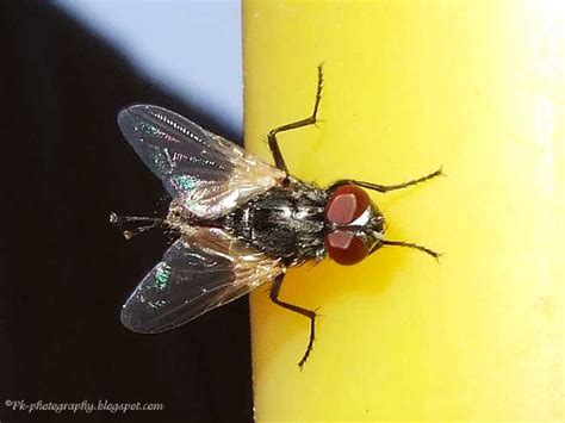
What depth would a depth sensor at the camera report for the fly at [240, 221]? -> 2.1 in.
